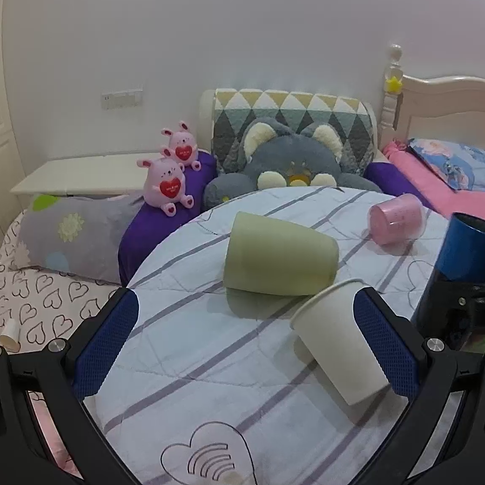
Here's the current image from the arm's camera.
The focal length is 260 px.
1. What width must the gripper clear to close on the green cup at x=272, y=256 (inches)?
My estimate is 3in.
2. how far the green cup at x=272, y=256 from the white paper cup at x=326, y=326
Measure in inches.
3in or so.
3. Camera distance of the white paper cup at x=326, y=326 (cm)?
It's 17cm away.
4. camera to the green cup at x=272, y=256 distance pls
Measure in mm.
Approximately 224mm.
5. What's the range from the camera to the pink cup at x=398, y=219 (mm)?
296mm, roughly.
